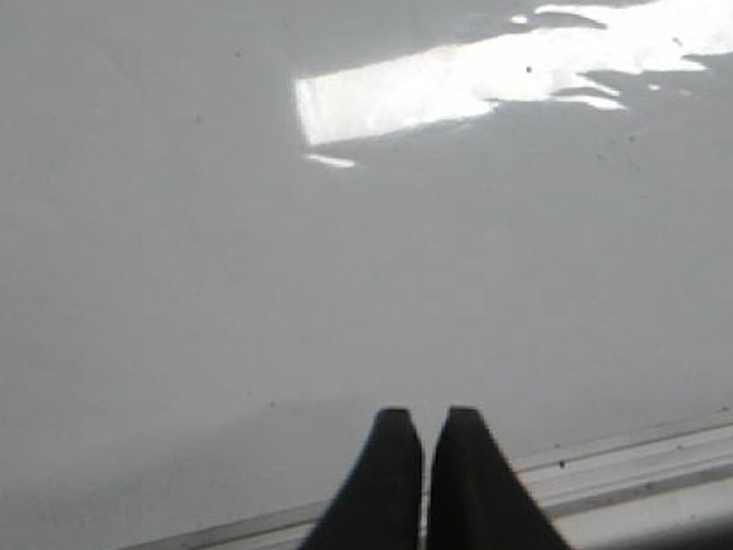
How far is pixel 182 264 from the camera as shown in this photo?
178 millimetres

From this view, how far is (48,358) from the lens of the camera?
0.177m

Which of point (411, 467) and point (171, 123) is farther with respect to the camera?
point (171, 123)

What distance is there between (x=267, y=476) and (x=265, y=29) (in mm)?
89

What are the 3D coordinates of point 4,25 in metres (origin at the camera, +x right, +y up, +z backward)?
(-0.071, 0.049, -0.177)

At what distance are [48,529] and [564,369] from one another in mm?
99

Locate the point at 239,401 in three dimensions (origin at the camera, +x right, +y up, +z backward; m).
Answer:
(-0.024, -0.024, -0.173)

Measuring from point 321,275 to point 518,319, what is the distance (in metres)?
0.041

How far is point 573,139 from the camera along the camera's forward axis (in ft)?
0.599

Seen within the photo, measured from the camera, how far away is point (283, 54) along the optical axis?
0.181 m

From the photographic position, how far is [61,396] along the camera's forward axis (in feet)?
0.576

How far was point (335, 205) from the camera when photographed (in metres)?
0.179

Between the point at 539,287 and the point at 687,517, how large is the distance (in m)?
0.051

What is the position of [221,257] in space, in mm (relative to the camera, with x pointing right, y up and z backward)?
(-29, 4, -178)

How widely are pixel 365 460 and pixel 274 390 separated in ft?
0.250

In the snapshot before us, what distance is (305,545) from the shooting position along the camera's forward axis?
3.25 inches

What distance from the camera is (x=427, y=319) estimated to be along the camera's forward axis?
175 millimetres

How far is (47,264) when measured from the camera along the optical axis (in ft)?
0.586

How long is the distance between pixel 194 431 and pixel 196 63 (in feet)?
0.241

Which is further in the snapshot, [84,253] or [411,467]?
[84,253]

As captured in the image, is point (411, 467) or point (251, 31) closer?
point (411, 467)
